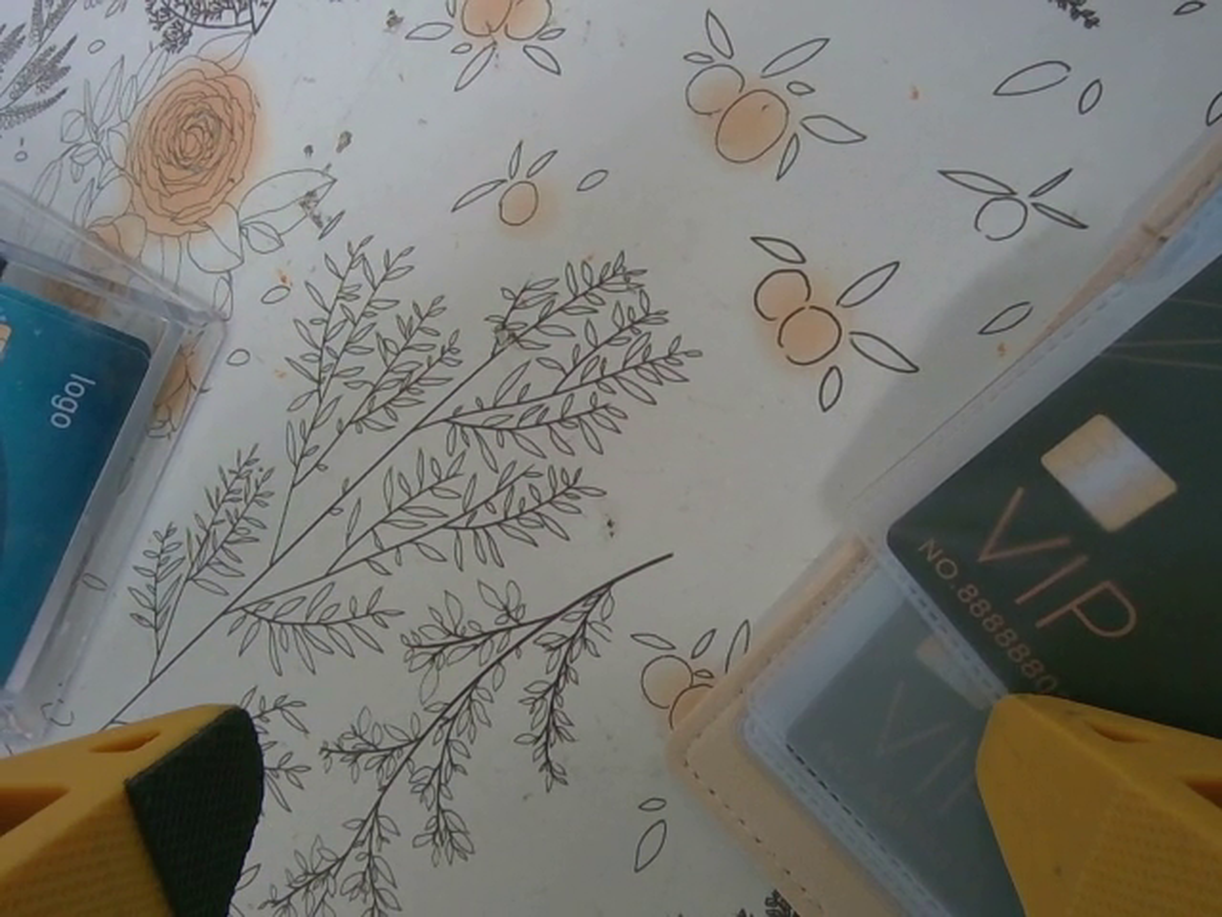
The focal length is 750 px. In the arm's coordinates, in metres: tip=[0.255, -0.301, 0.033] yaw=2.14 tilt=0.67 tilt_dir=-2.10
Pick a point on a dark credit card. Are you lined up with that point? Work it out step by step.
Dark credit card: pixel (1089, 501)
Going straight down, the gripper lands at: (676, 702)
Offset right in the image ≈ 0.056 m
Offset up in the image ≈ 0.028 m
Image right, in the arm's axes = (cos(yaw), sin(yaw)) = (cos(2.14), sin(2.14)) = (-0.539, 0.842)
Image up, in the arm's axes = (-sin(yaw), cos(yaw)) = (-0.842, -0.539)
Move = offset right × image right + offset up × image up = 0.056 × (-0.539, 0.842) + 0.028 × (-0.842, -0.539) = (-0.054, 0.032) m
New position = tip + move = (0.255, -0.301) + (-0.054, 0.032) = (0.201, -0.269) m
Distance to move = √((-0.054)² + 0.032²) = 0.063 m
Lined up (within 0.02 m)? 0.063 ≥ 0.02, so no
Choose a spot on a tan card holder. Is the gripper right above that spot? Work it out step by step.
Tan card holder: pixel (825, 640)
Going straight down, the gripper lands at: (676, 702)
Offset right in the image ≈ 0.023 m
Offset up in the image ≈ 0.010 m
Image right, in the arm's axes = (cos(yaw), sin(yaw)) = (cos(2.14), sin(2.14)) = (-0.539, 0.842)
Image up, in the arm's axes = (-sin(yaw), cos(yaw)) = (-0.842, -0.539)
Move = offset right × image right + offset up × image up = 0.023 × (-0.539, 0.842) + 0.010 × (-0.842, -0.539) = (-0.021, 0.014) m
New position = tip + move = (0.255, -0.301) + (-0.021, 0.014) = (0.234, -0.287) m
Distance to move = √((-0.021)² + 0.014²) = 0.025 m
Lined up (within 0.02 m)? 0.025 ≥ 0.02, so no
